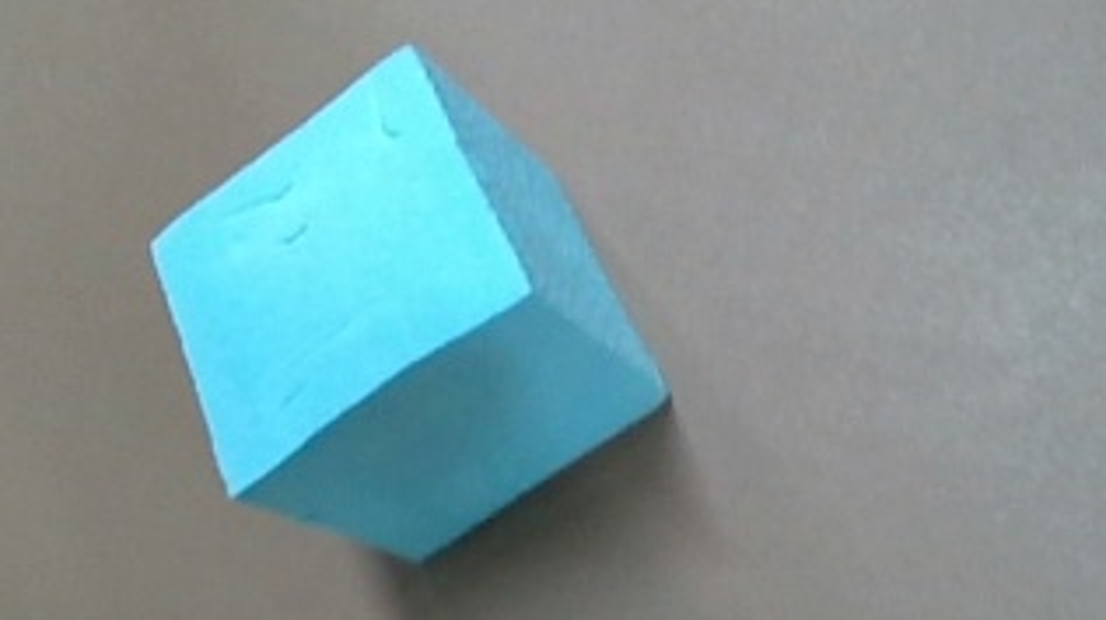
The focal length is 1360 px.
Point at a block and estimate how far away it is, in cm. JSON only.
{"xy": [407, 338], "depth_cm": 22.2}
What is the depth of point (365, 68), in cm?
33.0
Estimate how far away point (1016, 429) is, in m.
0.232
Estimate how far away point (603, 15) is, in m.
0.302
